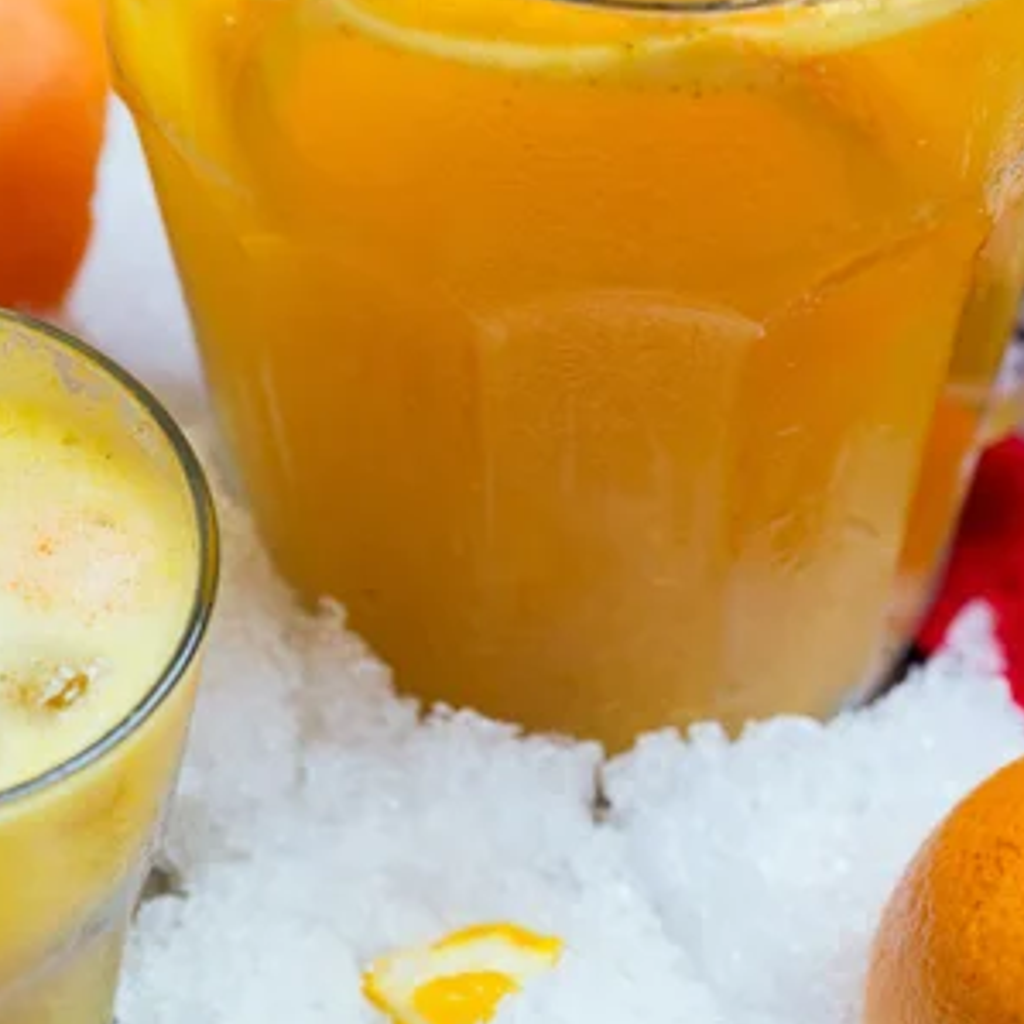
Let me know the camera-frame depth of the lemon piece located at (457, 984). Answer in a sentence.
The camera sees the lemon piece located at (457, 984) at a depth of 49.9cm.

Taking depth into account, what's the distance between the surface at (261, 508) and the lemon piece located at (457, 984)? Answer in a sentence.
From the surface at (261, 508) to the lemon piece located at (457, 984) it is 7.4cm.

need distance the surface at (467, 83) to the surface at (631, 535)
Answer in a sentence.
As the crow flies, the surface at (467, 83) to the surface at (631, 535) is 7.4cm.

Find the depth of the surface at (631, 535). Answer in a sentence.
The surface at (631, 535) has a depth from the camera of 51.6cm.

